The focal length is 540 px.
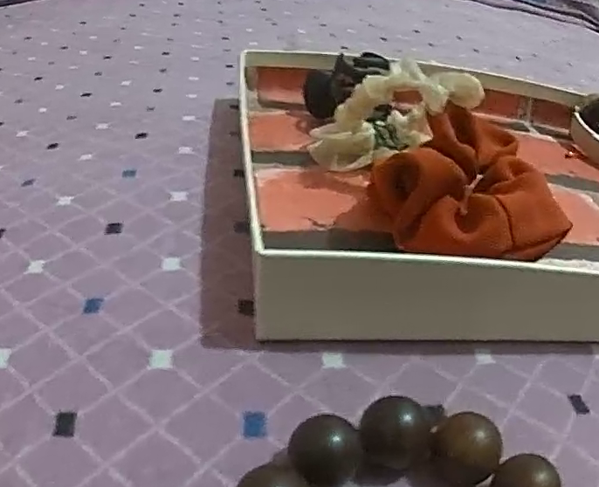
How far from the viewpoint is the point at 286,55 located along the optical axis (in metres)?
0.348

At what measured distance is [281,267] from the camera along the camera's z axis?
0.152 metres

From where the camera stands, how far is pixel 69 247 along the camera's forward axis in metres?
0.205

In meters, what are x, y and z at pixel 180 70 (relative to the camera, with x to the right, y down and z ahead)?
(-0.094, -0.146, 0.422)

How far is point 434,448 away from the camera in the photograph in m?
0.128

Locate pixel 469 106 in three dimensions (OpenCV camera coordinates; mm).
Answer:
(77, -66, 236)

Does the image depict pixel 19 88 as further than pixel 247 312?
Yes

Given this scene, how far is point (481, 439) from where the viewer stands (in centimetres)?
12.4

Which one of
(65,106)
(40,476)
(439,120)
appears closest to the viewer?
(40,476)

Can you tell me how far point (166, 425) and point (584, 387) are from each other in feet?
0.458

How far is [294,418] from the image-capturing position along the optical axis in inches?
5.67

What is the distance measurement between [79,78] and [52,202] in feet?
0.717

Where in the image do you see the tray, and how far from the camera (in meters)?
(526,305), 0.167 meters

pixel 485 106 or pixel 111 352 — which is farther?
pixel 485 106

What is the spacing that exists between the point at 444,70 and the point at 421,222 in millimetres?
211

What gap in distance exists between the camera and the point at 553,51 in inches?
26.47

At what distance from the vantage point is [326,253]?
151 millimetres
